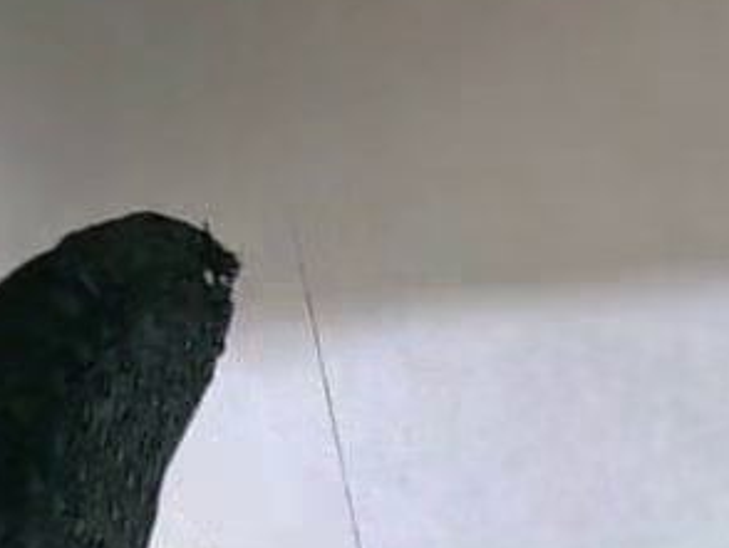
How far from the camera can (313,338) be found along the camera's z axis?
0.858 meters

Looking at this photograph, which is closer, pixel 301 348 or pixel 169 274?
pixel 169 274

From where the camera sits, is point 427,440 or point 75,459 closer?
point 75,459

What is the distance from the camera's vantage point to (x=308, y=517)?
2.958ft

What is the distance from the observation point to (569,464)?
75.7 centimetres

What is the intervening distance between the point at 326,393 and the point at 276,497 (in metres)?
0.117

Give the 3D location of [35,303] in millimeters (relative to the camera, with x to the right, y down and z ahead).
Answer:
(-25, 2, 81)

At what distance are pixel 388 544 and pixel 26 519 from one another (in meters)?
0.820

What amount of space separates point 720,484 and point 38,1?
0.718 m

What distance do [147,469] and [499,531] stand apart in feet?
2.465

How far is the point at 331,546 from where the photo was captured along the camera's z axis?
2.937 ft

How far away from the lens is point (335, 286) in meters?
0.836

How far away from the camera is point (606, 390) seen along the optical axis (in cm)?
72.7

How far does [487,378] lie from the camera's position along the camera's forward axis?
0.778 metres

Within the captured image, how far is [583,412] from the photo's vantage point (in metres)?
0.740

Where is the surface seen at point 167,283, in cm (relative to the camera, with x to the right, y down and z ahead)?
(-1.7, 0.1, 8.9)

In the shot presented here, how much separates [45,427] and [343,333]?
0.768 metres

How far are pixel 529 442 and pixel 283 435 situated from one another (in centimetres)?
23.1

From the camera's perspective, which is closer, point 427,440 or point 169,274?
point 169,274

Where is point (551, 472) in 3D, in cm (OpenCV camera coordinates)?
(14.1, 14.8, 76.6)

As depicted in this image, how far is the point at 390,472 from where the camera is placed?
33.29 inches
